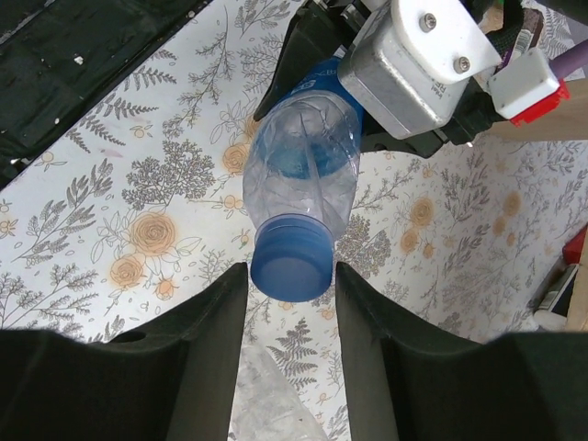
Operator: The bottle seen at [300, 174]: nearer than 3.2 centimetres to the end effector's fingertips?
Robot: No
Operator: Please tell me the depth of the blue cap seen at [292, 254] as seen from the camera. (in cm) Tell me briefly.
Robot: 13 centimetres, roughly.
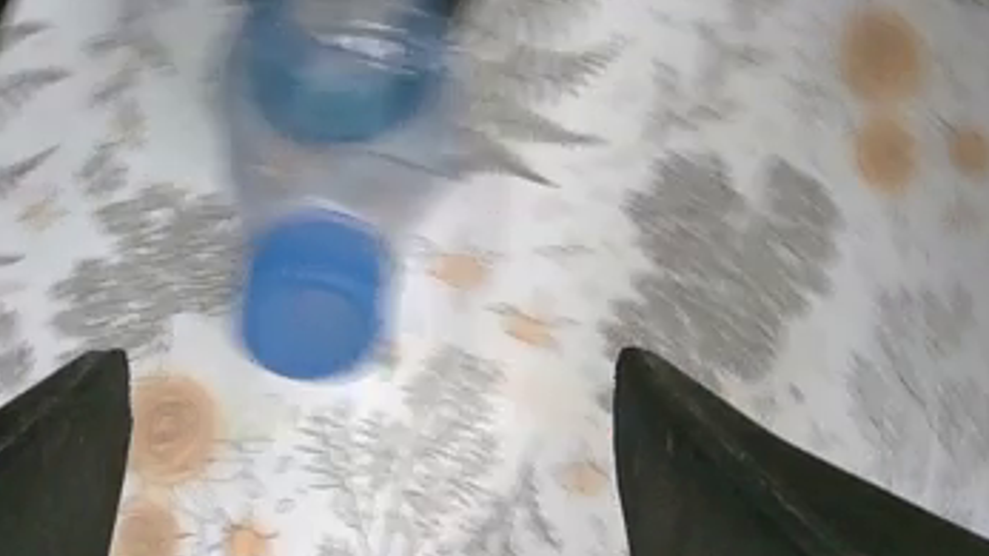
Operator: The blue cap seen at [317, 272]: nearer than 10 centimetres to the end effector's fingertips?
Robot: Yes
